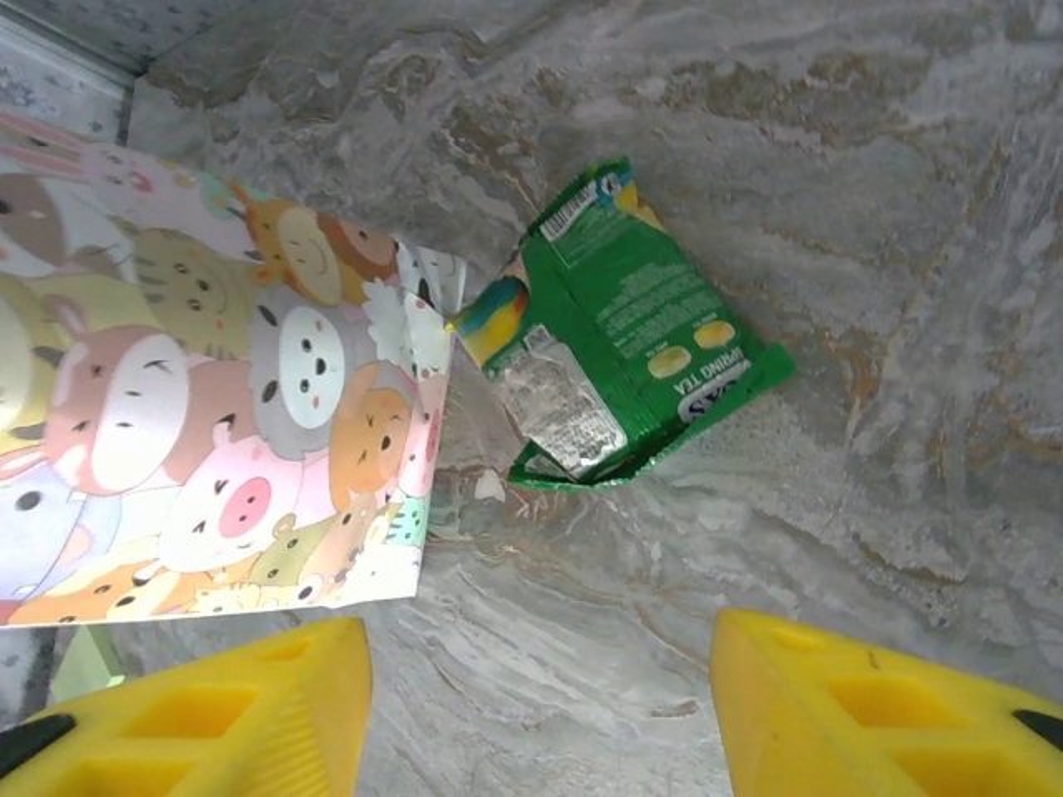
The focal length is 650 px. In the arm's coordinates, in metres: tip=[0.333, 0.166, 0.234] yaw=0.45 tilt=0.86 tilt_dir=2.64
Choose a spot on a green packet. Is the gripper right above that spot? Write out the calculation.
Green packet: at (623, 349)
Going straight down, the gripper lands at: (829, 574)
Error right in the image ≈ -0.065 m
Error up in the image ≈ 0.097 m
Image right, in the arm's axes = (cos(yaw), sin(yaw)) = (cos(0.45), sin(0.45)) = (0.900, 0.435)
Image up, in the arm's axes = (-sin(yaw), cos(yaw)) = (-0.435, 0.900)
Move = error right × image right + error up × image up = -0.065 × (0.900, 0.435) + 0.097 × (-0.435, 0.900) = (-0.101, 0.059) m
New position = tip + move = (0.333, 0.166) + (-0.101, 0.059) = (0.232, 0.225) m
Length of the move = √((-0.101)² + 0.059²) = 0.117 m
Lined up (within 0.02 m)? 0.117 ≥ 0.02, so no
